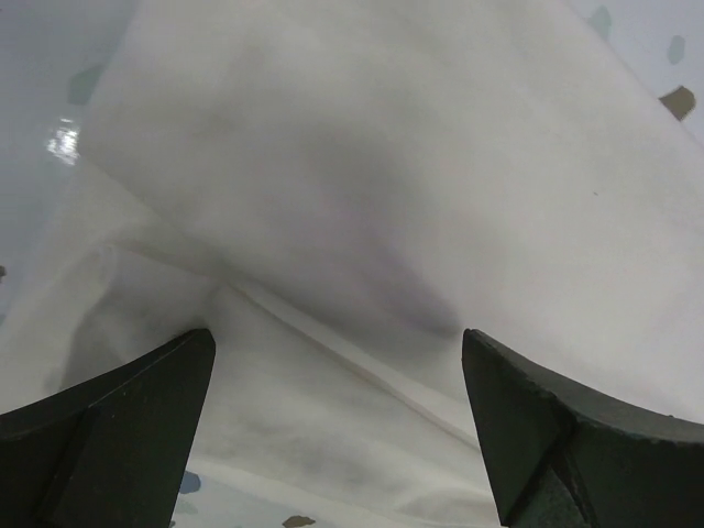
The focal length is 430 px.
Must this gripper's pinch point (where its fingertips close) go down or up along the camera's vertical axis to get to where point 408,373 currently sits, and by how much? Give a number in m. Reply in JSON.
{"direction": "down", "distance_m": 0.020}

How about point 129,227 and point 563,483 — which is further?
point 129,227

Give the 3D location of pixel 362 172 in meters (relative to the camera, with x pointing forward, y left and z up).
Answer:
(0.140, -0.001, 0.031)

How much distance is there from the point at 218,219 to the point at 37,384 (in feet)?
0.288

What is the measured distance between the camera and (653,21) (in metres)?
0.139

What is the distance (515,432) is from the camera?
99mm

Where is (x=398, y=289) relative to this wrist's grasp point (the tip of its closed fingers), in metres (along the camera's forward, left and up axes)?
(0.013, -0.023, 0.016)

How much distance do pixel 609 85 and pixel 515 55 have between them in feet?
0.124

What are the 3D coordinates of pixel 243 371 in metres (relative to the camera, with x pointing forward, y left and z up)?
(0.162, 0.044, -0.039)

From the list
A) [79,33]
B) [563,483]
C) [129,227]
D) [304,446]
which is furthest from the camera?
[304,446]

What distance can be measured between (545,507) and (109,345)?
13.8 cm

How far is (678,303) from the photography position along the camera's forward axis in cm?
19.4

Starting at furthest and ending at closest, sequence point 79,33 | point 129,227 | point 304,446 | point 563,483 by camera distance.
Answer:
point 304,446 → point 129,227 → point 79,33 → point 563,483

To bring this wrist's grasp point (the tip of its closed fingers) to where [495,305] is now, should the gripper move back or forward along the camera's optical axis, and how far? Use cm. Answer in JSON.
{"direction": "forward", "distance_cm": 2.5}

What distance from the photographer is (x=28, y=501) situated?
0.065 meters

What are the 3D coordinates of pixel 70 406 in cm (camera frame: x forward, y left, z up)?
(8.2, 5.6, -2.7)

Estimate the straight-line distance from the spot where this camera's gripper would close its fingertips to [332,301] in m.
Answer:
0.015

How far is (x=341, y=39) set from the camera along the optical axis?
12.3 centimetres

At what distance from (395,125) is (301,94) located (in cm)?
3.1

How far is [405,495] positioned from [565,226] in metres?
0.148

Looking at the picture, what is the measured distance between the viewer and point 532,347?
18.7 centimetres

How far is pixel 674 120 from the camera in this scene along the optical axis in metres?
0.156

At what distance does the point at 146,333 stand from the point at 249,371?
0.128 feet

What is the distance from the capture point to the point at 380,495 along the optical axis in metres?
0.207

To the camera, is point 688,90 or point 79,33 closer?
point 79,33

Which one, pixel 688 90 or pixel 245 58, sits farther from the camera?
pixel 688 90

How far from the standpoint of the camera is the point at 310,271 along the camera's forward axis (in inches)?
5.94
